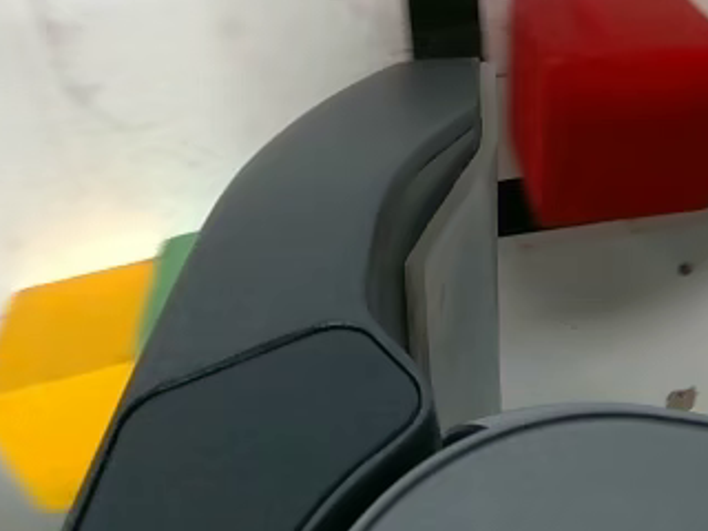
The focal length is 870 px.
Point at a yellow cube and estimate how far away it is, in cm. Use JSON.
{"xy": [60, 359], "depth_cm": 20.1}
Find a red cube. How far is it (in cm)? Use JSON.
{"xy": [620, 71], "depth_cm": 16.9}
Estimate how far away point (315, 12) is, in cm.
19.7
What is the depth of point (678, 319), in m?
0.262
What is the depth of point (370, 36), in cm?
20.2
